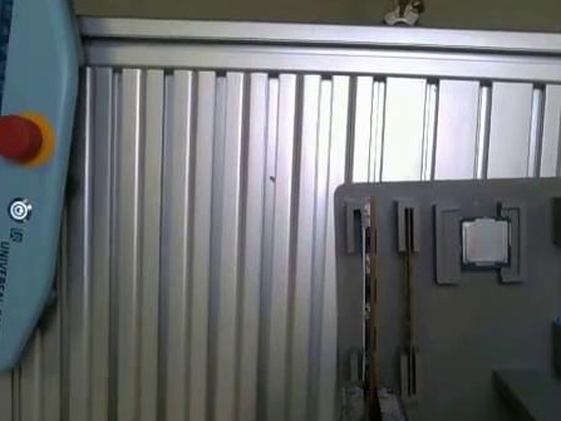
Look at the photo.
[request] To centre the square silver processor chip at x=485, y=235 in the next shot, should the wrist yaw left or right?
[reply] Right
[request] If the left half of the photo were blacked out, could you still see the grey parts tray at x=487, y=304?
[reply] Yes
